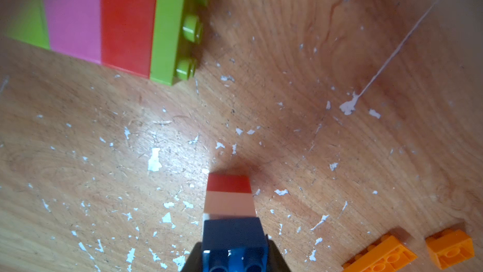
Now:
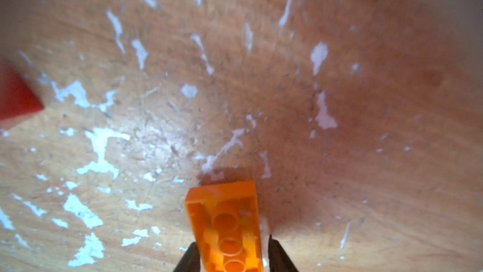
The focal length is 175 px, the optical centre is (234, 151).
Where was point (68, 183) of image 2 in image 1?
[185, 251]
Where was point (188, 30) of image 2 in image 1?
[279, 221]
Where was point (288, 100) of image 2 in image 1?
[302, 249]
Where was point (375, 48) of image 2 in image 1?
[336, 243]
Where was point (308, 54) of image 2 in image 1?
[315, 239]
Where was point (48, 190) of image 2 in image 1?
[171, 251]
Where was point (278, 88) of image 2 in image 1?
[300, 245]
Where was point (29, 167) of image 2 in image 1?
[170, 240]
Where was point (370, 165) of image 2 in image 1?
out of view
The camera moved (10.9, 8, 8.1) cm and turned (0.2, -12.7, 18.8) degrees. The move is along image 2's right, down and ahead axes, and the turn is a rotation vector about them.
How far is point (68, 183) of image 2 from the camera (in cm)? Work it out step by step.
Match in image 1: (185, 251)
Lens distortion: small, but non-square pixels can throw off triangulation
Estimated depth ≈ 9.1 cm
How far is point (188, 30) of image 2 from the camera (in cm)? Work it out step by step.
Match in image 1: (279, 221)
Lens distortion: small, but non-square pixels can throw off triangulation
Estimated depth ≈ 6.4 cm
